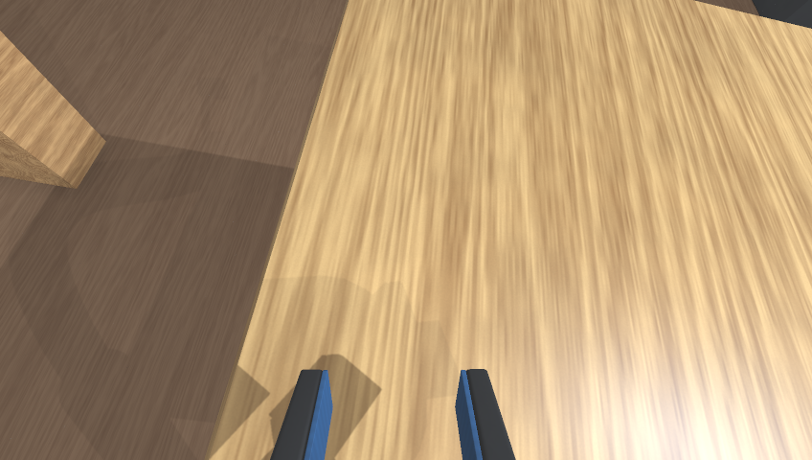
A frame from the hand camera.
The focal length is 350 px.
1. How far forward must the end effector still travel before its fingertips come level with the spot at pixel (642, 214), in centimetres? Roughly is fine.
roughly 10 centimetres
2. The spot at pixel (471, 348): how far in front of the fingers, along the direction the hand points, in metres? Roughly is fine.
roughly 0.03 metres
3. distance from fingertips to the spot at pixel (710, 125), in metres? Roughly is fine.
roughly 0.27 metres
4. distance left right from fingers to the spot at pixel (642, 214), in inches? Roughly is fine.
5 inches right
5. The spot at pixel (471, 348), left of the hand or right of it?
right
